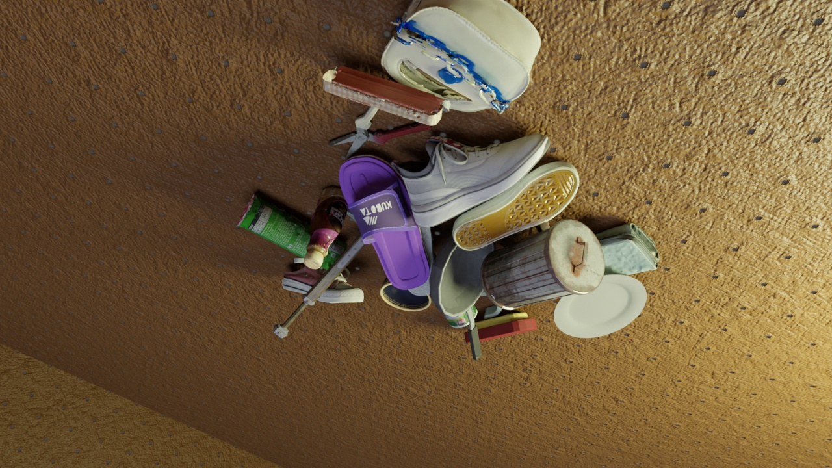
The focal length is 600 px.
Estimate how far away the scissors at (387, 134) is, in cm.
97.7
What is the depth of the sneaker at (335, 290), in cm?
132.5
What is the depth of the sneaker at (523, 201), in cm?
101.8
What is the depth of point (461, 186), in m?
0.912
